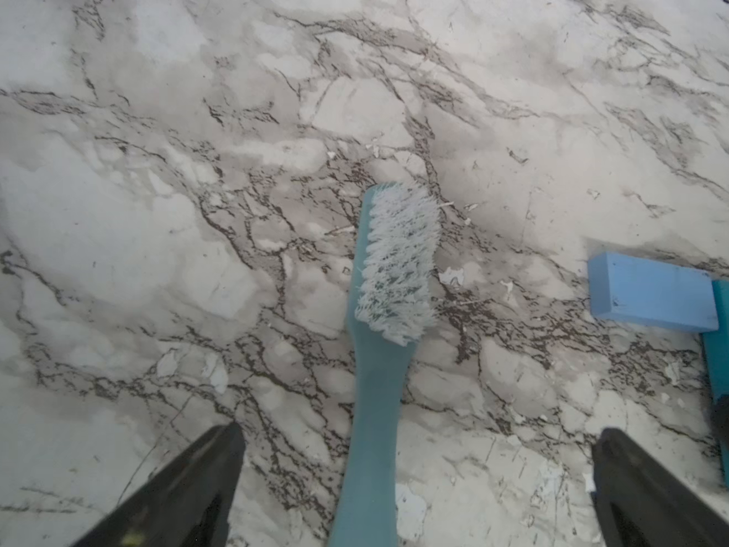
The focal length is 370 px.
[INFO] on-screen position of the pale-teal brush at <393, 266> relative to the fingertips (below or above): above
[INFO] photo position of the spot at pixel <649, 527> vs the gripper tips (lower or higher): lower
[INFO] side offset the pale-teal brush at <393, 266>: 0.8 centimeters to the left
